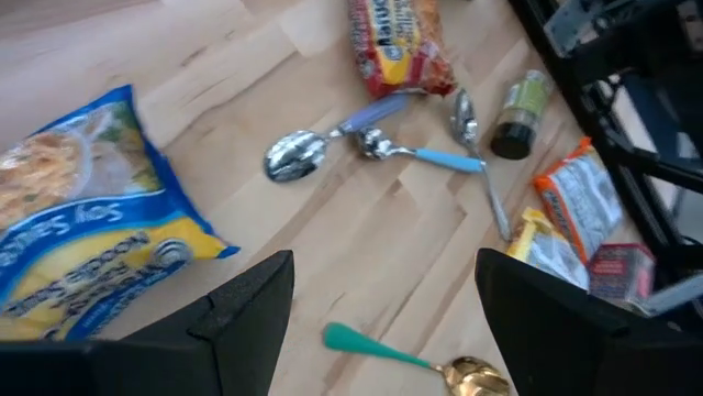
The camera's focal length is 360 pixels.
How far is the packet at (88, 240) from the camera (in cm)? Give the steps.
Actual size ≈ 10.4 cm
Endpoints: (29, 137), (125, 305)
Apparent size = sqrt((125 - 29)^2 + (305 - 137)^2) = 193 px
Distance from the camera = focal length * actual size / apparent size = 360 * 10.4 / 193 = 19.4 cm
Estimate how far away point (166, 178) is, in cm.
21.3
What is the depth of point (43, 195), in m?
0.173
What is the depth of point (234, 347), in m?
0.067
